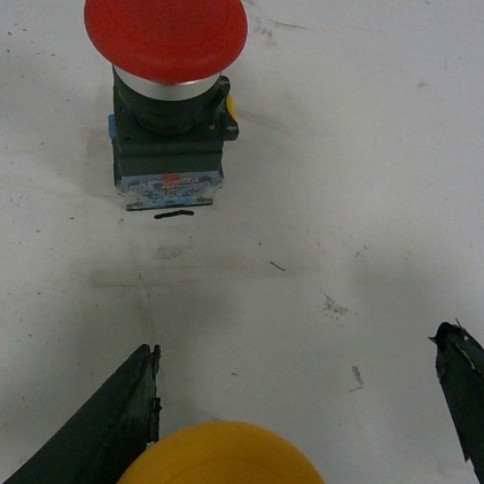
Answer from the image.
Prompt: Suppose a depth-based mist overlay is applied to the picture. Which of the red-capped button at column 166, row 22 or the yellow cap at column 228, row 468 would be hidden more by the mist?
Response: the red-capped button

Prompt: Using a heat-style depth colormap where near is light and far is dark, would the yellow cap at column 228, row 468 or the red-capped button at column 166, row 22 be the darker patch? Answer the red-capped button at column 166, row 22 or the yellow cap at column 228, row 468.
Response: the red-capped button

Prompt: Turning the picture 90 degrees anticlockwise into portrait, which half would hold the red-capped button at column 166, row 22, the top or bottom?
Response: bottom

